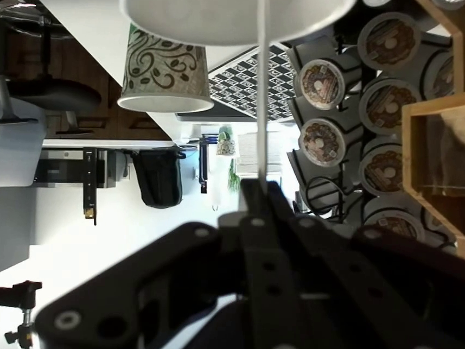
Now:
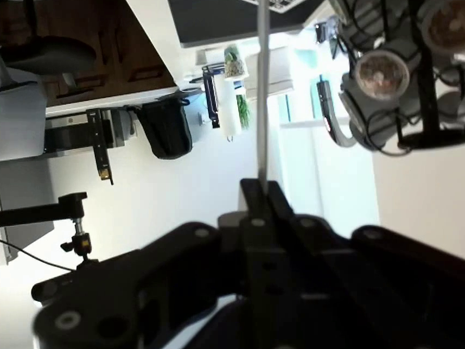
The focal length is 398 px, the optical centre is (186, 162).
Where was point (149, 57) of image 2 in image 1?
hidden
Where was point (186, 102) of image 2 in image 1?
[183, 156]
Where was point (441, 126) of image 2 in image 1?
hidden
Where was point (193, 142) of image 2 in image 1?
[183, 195]
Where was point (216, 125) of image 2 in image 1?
[203, 191]
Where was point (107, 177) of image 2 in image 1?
[91, 217]
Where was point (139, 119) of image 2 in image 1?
[134, 163]
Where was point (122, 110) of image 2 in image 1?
[119, 152]
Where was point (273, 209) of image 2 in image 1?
on the gripper
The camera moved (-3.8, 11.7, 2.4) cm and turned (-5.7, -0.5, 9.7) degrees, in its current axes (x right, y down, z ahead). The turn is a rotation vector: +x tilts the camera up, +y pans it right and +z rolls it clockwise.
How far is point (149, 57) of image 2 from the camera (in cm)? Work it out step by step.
Same point in image 1: hidden, so can't triangulate
Depth ≈ 280.9 cm
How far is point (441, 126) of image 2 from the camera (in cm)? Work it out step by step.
Same point in image 1: hidden, so can't triangulate
Depth ≈ 40.1 cm
